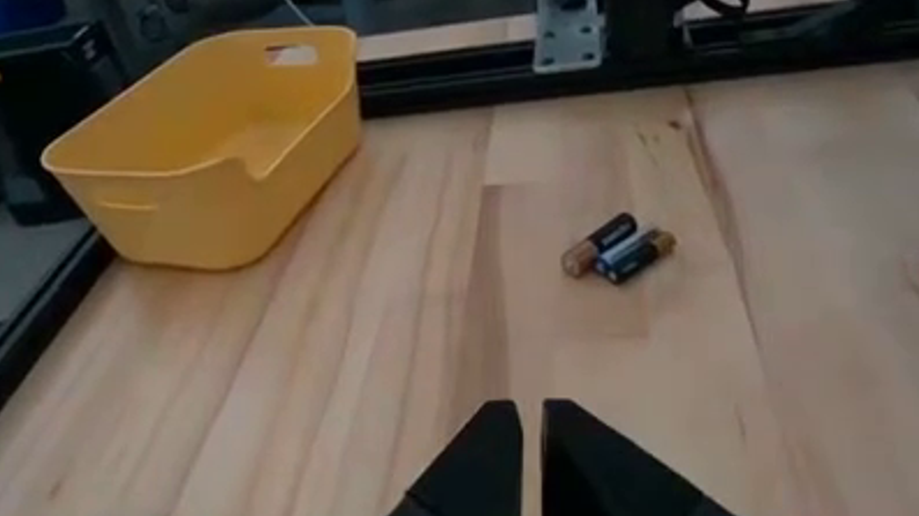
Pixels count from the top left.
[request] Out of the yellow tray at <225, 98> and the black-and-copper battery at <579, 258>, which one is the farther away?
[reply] Ranking the yellow tray at <225, 98> and the black-and-copper battery at <579, 258> by depth, the farther comes out as the yellow tray.
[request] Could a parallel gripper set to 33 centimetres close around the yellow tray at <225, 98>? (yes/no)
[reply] yes
